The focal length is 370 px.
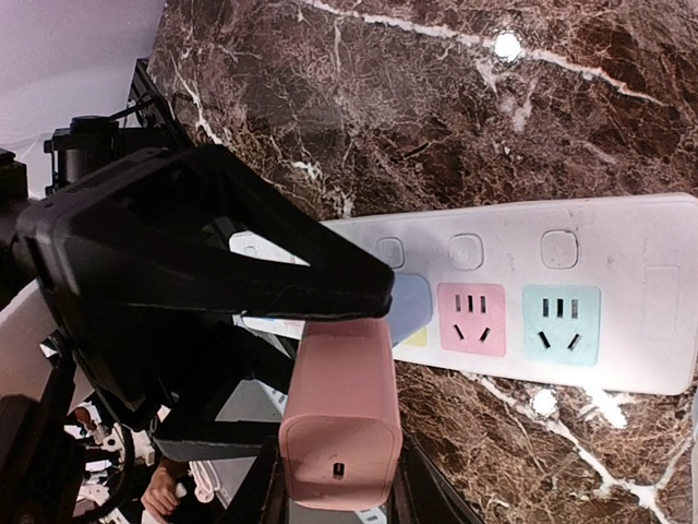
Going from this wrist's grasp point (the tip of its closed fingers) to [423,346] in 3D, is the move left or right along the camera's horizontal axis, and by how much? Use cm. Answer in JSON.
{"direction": "right", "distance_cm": 4.2}

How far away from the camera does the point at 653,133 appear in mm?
112

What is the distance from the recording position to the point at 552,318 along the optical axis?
0.442 ft

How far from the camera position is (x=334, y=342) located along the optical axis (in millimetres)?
97

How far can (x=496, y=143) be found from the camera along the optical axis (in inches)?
6.52

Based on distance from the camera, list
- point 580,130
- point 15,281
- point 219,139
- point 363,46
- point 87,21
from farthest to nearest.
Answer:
point 87,21, point 219,139, point 363,46, point 580,130, point 15,281

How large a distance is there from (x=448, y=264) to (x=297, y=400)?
0.108 m

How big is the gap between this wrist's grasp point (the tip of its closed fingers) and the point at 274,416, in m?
0.288

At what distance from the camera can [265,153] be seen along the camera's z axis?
28.8 centimetres

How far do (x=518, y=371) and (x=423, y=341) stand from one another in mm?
51

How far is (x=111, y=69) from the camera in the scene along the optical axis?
17.93 inches

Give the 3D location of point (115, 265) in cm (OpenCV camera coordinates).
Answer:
(-5.0, 0.1, 7.3)

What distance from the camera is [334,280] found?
86 millimetres

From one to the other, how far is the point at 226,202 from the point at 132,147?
338 mm

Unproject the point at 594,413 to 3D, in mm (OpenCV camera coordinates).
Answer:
(131, 77, 150)

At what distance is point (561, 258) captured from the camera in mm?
129

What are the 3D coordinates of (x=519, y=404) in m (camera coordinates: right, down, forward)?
(0.100, 0.078, 0.180)

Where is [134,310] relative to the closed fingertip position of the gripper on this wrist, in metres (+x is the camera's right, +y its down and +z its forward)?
(-0.065, -0.037, 0.013)

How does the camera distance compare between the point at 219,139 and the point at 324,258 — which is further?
the point at 219,139

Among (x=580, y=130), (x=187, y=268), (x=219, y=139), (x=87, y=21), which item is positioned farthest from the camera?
(x=87, y=21)

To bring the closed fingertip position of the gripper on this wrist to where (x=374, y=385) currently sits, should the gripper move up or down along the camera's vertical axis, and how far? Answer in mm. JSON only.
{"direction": "up", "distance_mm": 24}

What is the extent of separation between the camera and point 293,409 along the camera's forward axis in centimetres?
7.6

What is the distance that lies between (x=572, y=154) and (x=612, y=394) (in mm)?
117

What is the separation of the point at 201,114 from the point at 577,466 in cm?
43.1

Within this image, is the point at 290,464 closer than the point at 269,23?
Yes

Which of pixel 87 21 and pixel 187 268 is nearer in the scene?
pixel 187 268

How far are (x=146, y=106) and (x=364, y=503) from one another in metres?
0.522
